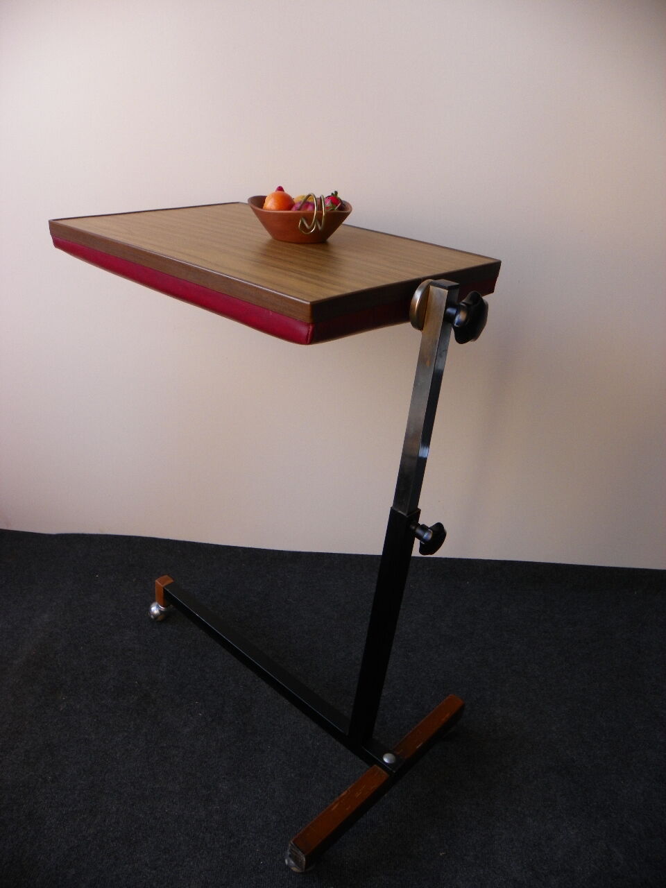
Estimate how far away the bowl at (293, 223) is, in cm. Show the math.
Edges: (250, 208), (351, 208)
Real size ≈ 14.5 cm
Size in pixels = 351 − 250 = 101 px
Focal length ≈ 670 px
Distance from the camera = focal length × real size / size in pixels = 670 × 14.5 / 101 = 96.2 cm
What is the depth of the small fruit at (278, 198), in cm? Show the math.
Edges: (263, 202), (294, 202)
Real size ≈ 4.4 cm
Size in pixels = 294 − 263 = 31 px
Distance from the camera = focal length × real size / size in pixels = 670 × 4.4 / 31 = 95.1 cm
